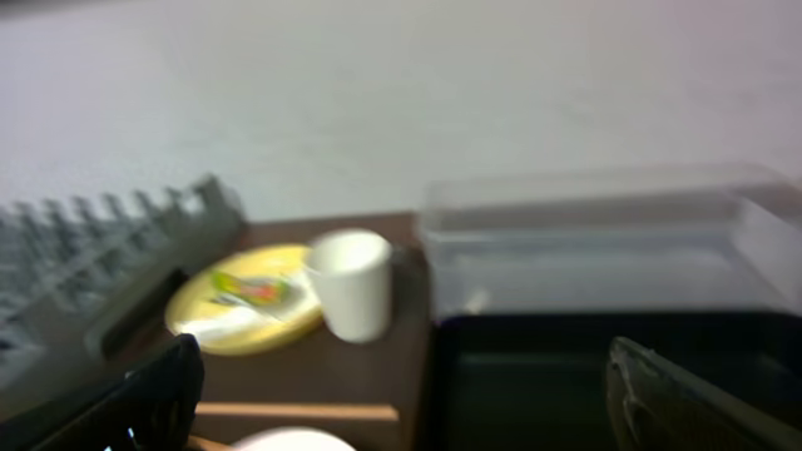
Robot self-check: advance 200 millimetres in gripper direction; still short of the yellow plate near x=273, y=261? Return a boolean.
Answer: True
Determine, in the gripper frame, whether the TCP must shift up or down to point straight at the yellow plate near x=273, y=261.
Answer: Move down.
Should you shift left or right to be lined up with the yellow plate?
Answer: Left, I think.
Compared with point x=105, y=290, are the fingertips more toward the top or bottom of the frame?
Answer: The fingertips are nearer the bottom of the frame than point x=105, y=290.
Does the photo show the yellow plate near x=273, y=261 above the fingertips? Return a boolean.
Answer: True.
